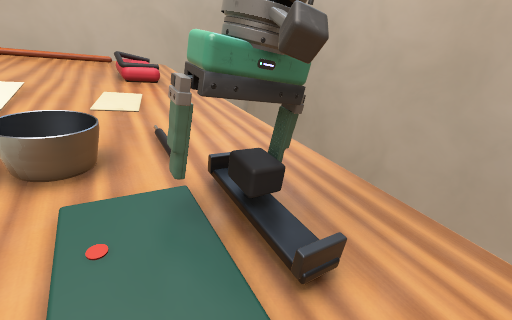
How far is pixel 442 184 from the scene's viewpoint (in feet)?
4.533

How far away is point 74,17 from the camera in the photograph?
1899mm

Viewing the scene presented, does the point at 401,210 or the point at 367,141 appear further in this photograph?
the point at 367,141

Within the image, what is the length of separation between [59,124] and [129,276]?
29.1cm

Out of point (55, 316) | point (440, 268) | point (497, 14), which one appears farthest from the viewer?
point (497, 14)

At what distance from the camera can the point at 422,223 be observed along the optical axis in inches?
12.90

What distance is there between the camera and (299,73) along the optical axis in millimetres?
241

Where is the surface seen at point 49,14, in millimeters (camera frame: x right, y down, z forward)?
(-1510, -1064, 1822)

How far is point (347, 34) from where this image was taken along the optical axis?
1.767 m

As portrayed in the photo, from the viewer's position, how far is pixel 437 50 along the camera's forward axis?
132.6 cm

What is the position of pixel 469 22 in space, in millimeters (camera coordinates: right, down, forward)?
(1030, -663, 1202)

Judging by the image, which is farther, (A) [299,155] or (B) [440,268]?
(A) [299,155]

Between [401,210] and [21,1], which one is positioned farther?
[21,1]

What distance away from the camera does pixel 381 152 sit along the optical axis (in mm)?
1659

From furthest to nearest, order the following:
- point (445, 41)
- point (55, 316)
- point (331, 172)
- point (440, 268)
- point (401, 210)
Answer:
point (445, 41), point (331, 172), point (401, 210), point (440, 268), point (55, 316)

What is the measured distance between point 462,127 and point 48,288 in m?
1.650

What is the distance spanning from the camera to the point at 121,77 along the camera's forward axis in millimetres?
937

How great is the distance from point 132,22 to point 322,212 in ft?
7.987

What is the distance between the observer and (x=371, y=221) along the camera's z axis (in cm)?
31.7

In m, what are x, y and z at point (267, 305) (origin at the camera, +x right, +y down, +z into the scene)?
(0.009, 0.115, 0.196)

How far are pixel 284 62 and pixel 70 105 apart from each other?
0.565 m

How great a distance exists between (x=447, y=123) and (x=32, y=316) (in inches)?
65.93

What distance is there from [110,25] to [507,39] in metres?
2.541
